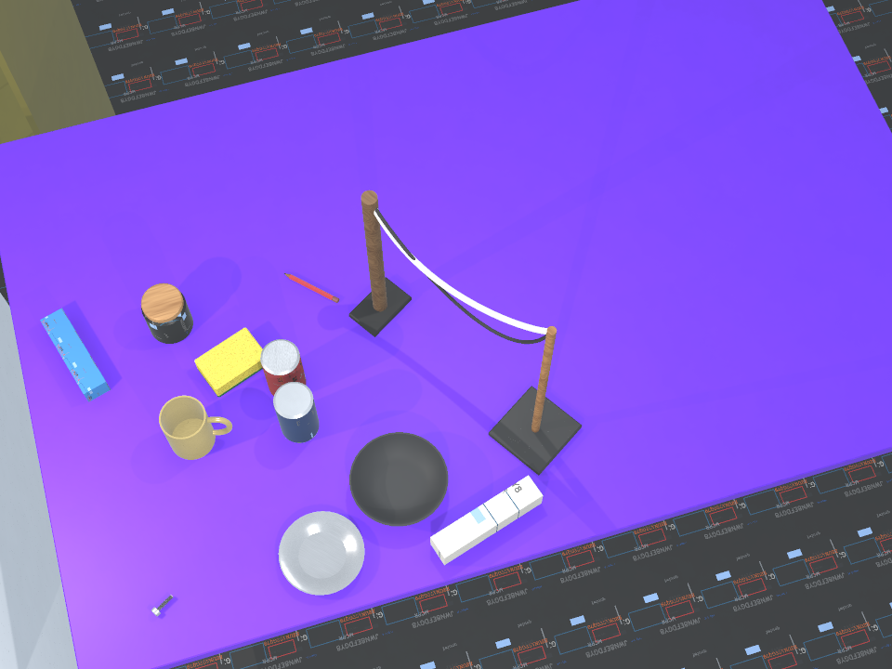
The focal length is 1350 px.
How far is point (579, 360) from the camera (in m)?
2.376
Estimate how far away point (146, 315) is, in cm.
230.7
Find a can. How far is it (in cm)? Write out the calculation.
Pixel: (296, 412)
Edges: (278, 417), (315, 406)
Size in pixels = sqrt((315 - 278)**2 + (417 - 406)**2) = 39 px
Actual size ~ 6.3 cm
Depth = focal length * actual size / size in pixels = 1350 * 6.3 / 39 = 218.1 cm
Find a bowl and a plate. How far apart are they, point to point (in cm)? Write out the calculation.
Bowl: at (399, 478), depth ~ 228.0 cm
Plate: at (321, 553), depth ~ 222.6 cm
Difference across the image ~ 17.1 cm
Depth difference = 228.0 - 222.6 = 5.4 cm
Total distance = sqrt(difference across the image**2 + depth difference**2) = sqrt(17.1**2 + 5.4**2) = 17.9 cm
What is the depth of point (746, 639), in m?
2.970
